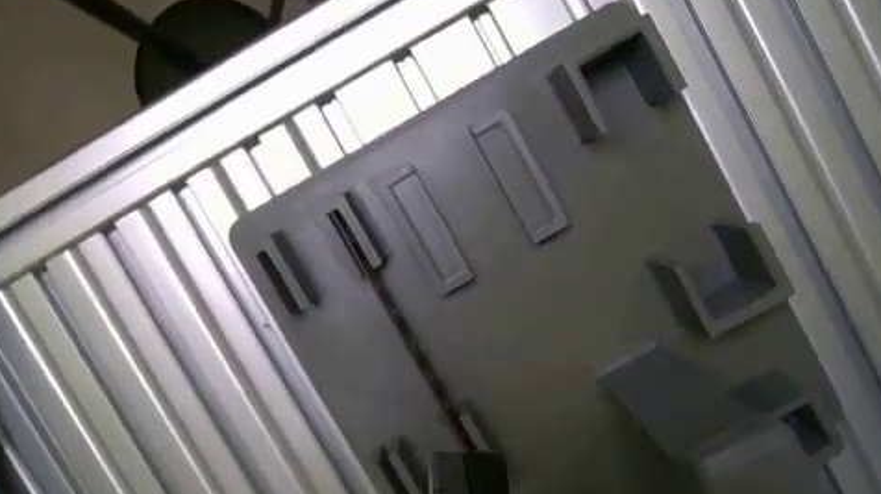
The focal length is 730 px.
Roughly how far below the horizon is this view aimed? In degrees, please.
About 87 degrees
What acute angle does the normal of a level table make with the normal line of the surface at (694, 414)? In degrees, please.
About 84 degrees
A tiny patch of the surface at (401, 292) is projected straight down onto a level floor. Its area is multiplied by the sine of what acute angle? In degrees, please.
About 88 degrees
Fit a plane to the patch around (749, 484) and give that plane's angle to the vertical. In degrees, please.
About 87 degrees
